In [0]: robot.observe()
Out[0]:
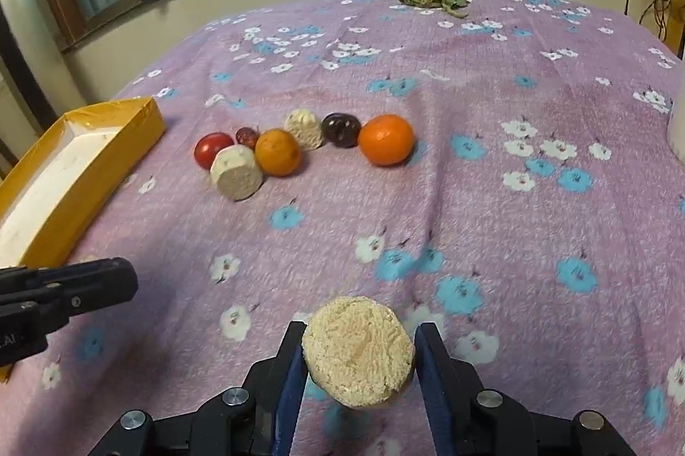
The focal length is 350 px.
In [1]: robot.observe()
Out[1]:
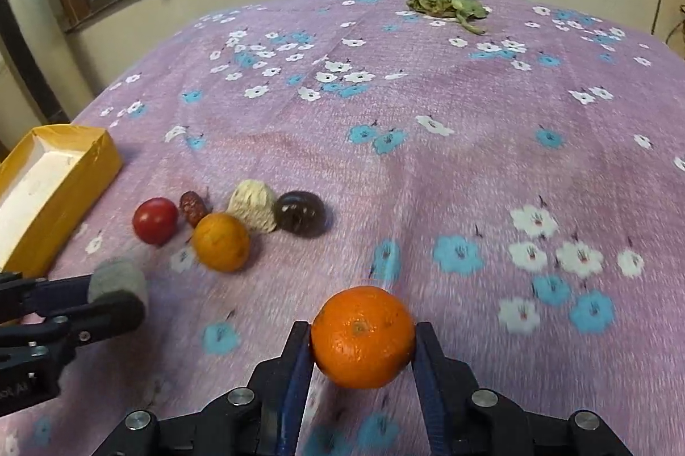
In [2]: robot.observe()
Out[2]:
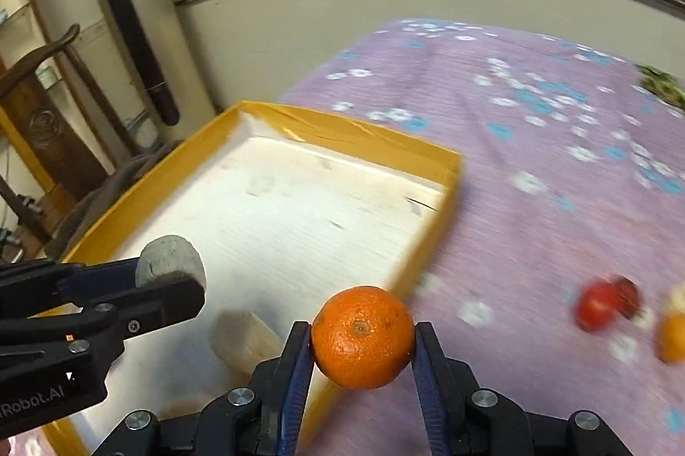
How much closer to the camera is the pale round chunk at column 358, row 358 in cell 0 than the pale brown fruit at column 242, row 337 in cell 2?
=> 7.6 centimetres
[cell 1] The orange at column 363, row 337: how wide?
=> 3.3 centimetres
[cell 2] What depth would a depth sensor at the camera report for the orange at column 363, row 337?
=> 10.1 centimetres
